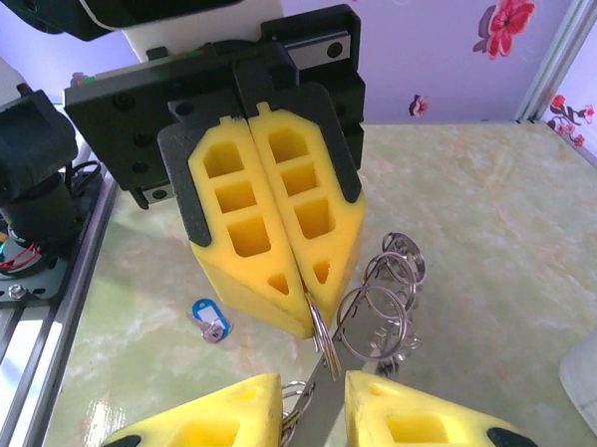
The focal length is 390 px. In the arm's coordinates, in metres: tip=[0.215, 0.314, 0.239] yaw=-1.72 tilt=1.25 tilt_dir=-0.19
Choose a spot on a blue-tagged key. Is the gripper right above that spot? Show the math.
Blue-tagged key: pixel (211, 321)
Going straight down, the gripper lands: below the image
Gap right in the image ≈ -0.070 m
Gap up in the image ≈ 0.168 m
Image right, in the arm's axes = (cos(yaw), sin(yaw)) = (cos(-1.72), sin(-1.72)) = (-0.149, -0.989)
Image up, in the arm's axes = (-sin(yaw), cos(yaw)) = (0.989, -0.149)
Move = gap right · image right + gap up · image up = -0.070 · (-0.149, -0.989) + 0.168 · (0.989, -0.149) = (0.177, 0.044) m
Target = tip + move = (0.215, 0.314) + (0.177, 0.044) = (0.392, 0.358) m
Distance to move = √(0.177² + 0.044²) = 0.182 m
Lined up (within 0.02 m)? 0.182 ≥ 0.02, so no
